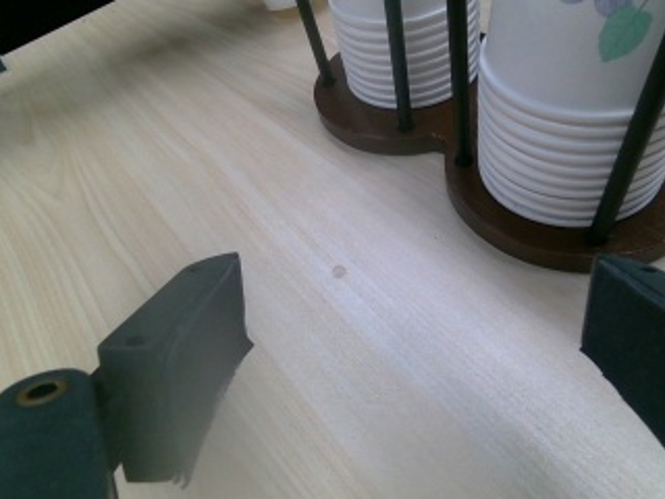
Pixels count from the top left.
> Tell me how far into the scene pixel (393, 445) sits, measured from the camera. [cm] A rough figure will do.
approximately 15 cm
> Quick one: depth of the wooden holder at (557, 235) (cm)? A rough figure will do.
approximately 16 cm
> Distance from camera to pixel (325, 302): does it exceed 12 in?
no
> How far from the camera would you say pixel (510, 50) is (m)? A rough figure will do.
approximately 0.13 m
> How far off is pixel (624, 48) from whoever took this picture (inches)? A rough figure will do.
approximately 4 in
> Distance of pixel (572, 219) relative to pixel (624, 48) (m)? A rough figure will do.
approximately 0.06 m
